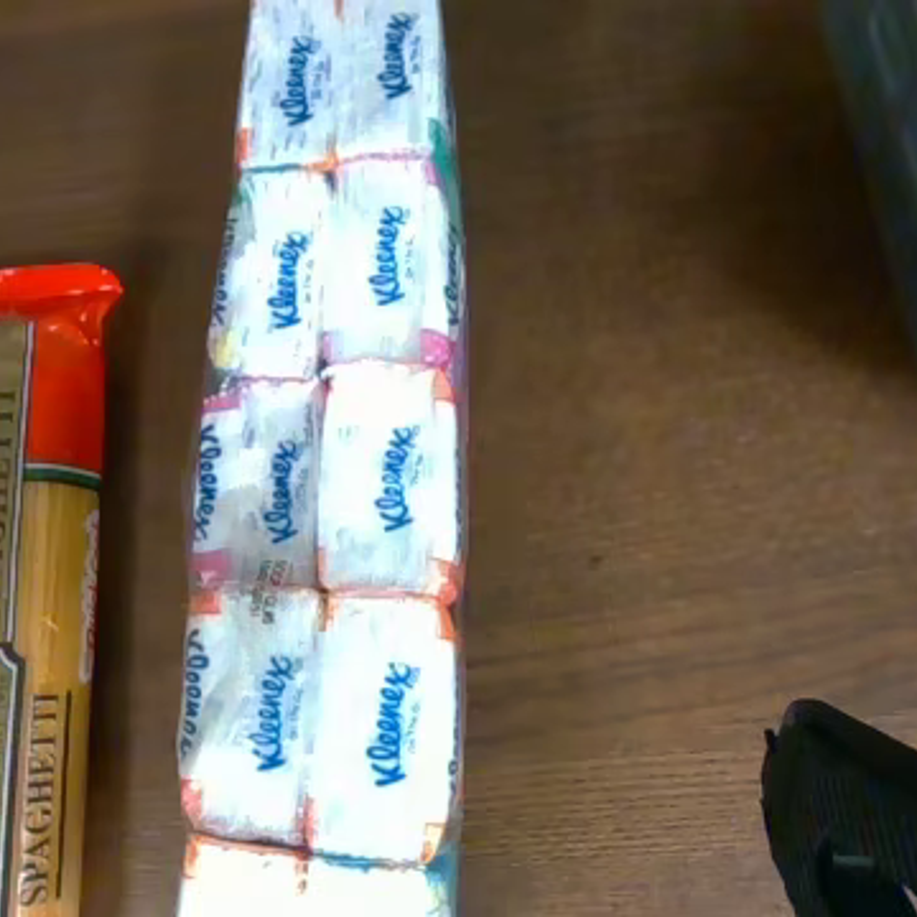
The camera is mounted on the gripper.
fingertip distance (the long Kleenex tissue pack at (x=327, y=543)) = 9.2 centimetres
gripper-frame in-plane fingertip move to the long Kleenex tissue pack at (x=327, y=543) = 0.8 centimetres to the left, then 2.6 centimetres down
